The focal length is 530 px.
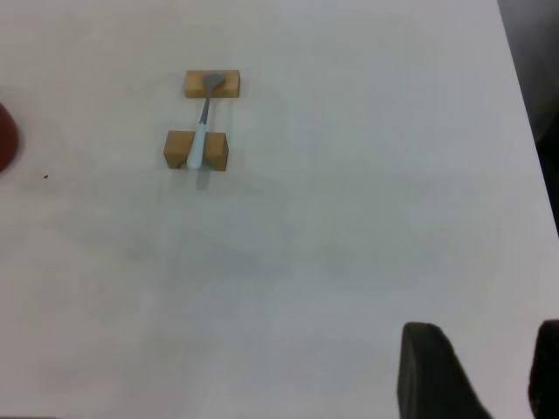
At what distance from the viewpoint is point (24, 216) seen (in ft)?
1.804

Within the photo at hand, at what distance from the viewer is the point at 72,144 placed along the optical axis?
23.37 inches

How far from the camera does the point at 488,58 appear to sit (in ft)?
2.066

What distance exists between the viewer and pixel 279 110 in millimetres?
606

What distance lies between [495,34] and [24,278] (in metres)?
0.594

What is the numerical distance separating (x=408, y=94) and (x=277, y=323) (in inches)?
12.08

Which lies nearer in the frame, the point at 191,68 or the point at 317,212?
the point at 317,212

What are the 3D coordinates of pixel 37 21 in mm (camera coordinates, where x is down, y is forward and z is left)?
(-252, 697, 309)

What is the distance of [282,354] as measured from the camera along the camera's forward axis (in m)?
0.467

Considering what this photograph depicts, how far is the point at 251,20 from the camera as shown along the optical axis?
68.0cm

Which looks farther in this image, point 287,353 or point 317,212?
point 317,212

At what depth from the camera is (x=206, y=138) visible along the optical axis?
0.555 meters

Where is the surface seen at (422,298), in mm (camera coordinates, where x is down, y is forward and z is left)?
(77, 487, -134)

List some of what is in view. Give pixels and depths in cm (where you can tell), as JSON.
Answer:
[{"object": "spoon", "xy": [200, 140], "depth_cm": 54.2}, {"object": "cup", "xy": [4, 140]}]

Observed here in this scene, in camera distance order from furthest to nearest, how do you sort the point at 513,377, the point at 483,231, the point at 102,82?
the point at 102,82 → the point at 483,231 → the point at 513,377

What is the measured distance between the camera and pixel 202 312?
0.489 meters

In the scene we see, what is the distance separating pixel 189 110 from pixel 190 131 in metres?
0.030

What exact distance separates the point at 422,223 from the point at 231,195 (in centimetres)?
19.5
